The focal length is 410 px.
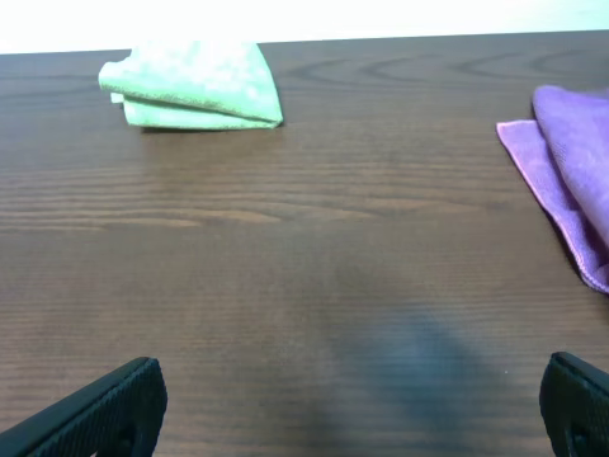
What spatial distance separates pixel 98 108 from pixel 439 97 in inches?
14.85

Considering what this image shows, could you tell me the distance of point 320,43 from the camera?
563 millimetres

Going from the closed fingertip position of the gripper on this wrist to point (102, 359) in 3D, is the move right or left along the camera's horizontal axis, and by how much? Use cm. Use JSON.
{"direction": "left", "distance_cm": 12.8}

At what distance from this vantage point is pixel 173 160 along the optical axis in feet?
1.297

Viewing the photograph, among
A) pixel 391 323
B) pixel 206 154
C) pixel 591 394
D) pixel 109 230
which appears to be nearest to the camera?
pixel 591 394

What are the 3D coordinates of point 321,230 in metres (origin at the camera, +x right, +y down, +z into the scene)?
(0.014, 0.001, 0.314)

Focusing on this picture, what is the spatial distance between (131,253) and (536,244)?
29.6cm

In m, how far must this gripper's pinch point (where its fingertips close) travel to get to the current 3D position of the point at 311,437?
0.138

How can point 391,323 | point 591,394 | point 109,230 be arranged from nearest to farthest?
1. point 591,394
2. point 391,323
3. point 109,230

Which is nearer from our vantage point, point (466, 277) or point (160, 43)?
point (466, 277)

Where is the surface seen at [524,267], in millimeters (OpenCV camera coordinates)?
(152, 27, 270)

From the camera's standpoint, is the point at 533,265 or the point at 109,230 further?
the point at 109,230

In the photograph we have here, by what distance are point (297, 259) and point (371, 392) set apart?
0.108 meters

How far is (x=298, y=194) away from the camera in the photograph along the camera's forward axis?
0.345 metres

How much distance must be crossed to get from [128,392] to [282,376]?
16.0cm

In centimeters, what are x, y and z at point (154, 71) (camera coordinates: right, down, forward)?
(-13.4, -14.1, 38.5)

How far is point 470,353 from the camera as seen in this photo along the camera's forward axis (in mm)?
232

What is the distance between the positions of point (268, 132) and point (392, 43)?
0.257 metres

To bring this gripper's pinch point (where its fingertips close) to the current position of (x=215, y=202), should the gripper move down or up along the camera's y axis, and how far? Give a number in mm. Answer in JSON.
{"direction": "up", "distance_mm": 55}

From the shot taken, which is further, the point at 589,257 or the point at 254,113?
the point at 254,113

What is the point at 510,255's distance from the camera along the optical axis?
10.97 inches

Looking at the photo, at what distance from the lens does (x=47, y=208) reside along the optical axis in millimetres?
361

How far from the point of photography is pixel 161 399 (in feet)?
0.329

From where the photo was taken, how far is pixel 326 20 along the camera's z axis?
0.571 metres

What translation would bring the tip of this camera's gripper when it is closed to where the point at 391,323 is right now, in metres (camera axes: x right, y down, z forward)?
(0.046, 0.025, 0.157)

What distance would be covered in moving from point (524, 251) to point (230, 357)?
0.211 meters

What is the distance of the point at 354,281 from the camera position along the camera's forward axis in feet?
0.911
